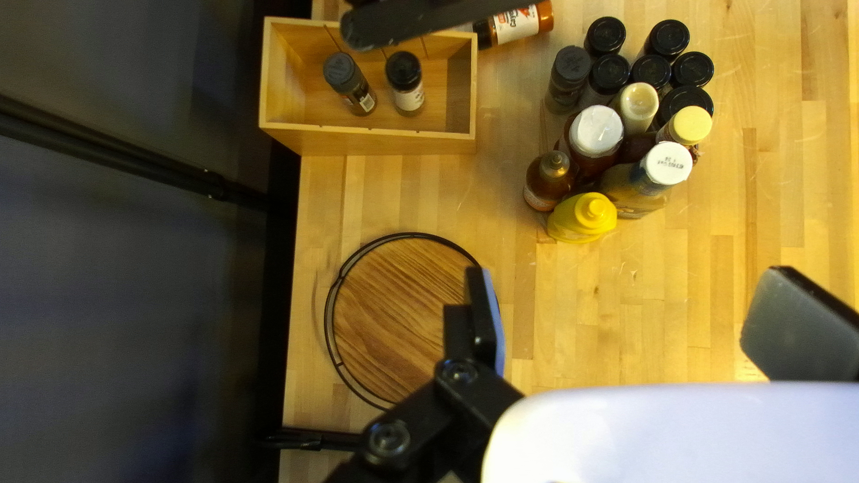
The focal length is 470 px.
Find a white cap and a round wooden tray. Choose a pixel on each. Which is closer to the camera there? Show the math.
White cap: pixel (597, 126), depth: about 51.1 cm
Round wooden tray: pixel (401, 279), depth: about 65.4 cm
Compare the depths: 51.1 < 65.4
Closer: white cap
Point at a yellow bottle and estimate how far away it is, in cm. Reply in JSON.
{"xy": [583, 217], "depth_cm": 51.7}
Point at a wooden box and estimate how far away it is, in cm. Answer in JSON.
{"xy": [296, 34], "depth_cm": 62.6}
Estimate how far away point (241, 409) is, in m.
0.84
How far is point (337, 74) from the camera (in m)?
0.59
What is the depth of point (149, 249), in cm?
63.4
